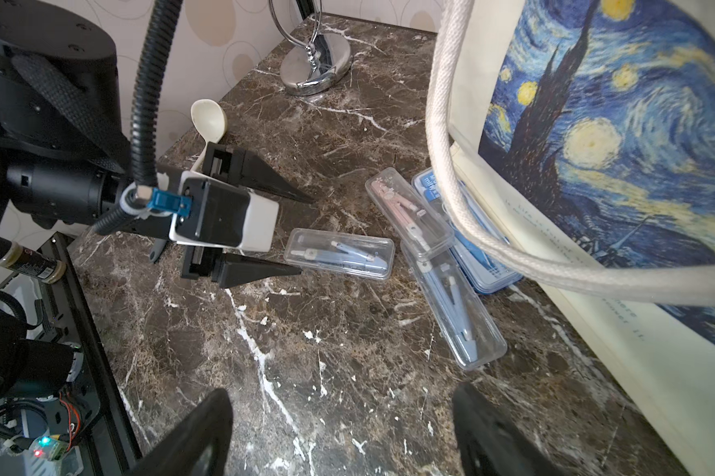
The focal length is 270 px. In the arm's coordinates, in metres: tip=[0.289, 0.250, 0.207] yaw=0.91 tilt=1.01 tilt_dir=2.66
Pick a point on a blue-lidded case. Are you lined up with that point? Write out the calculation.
Blue-lidded case: pixel (487, 274)
Going straight down, the gripper lands at: (397, 408)
Error right in the picture ≈ 0.100 m
Error up in the picture ≈ 0.109 m
Picture right, in the arm's axes = (cos(yaw), sin(yaw)) = (cos(0.91), sin(0.91)) = (0.614, 0.790)
Picture up, in the arm's axes = (-sin(yaw), cos(yaw)) = (-0.790, 0.614)
Move = error right × picture right + error up × picture up = 0.100 × (0.614, 0.790) + 0.109 × (-0.790, 0.614) = (-0.025, 0.146) m
Goal = tip + move = (0.289, 0.250) + (-0.025, 0.146) = (0.264, 0.396) m
Length of the move = √((-0.025)² + 0.146²) = 0.148 m
Lined up (within 0.02 m)? 0.148 ≥ 0.02, so no
